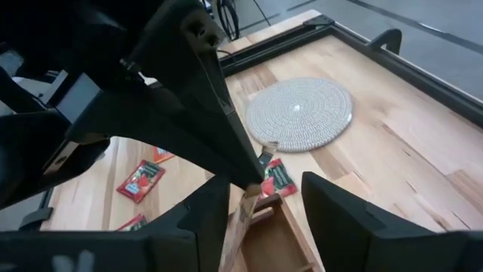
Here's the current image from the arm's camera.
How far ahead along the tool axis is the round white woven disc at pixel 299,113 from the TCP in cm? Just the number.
34.2
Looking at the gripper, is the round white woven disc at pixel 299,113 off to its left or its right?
right
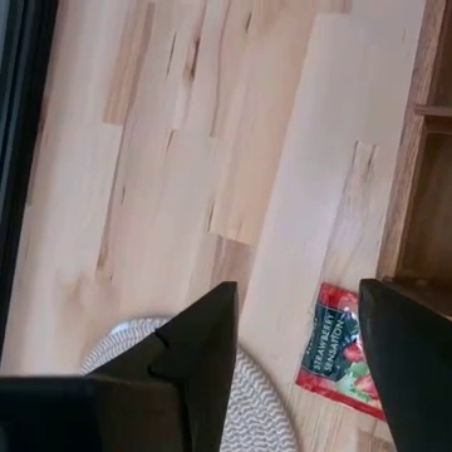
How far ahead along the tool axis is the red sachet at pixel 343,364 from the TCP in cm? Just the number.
9.9
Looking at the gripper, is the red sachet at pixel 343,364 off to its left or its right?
right
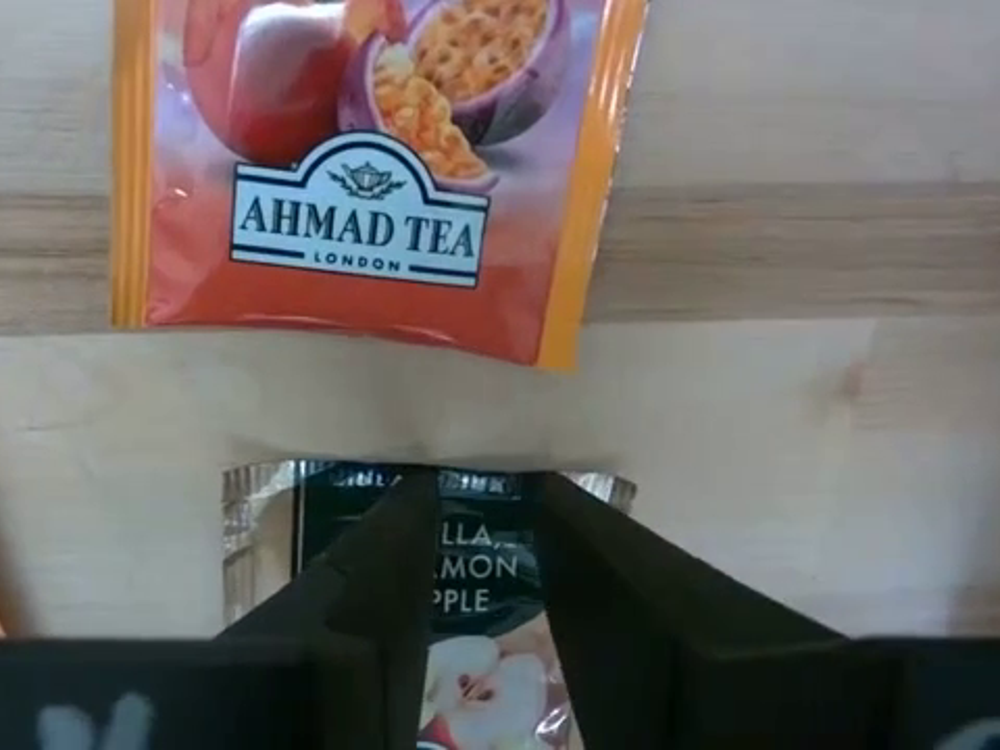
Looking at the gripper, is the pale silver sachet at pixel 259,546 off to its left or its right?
left
